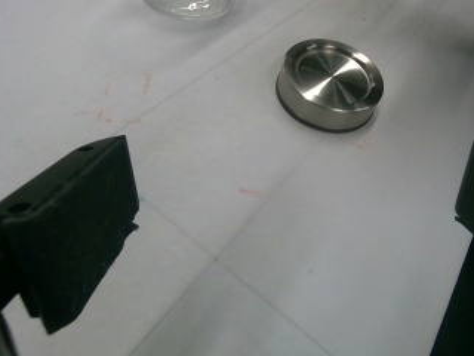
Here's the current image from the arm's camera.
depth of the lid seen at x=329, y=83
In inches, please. 8.5 in.
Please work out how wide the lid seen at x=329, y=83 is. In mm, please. 68 mm.
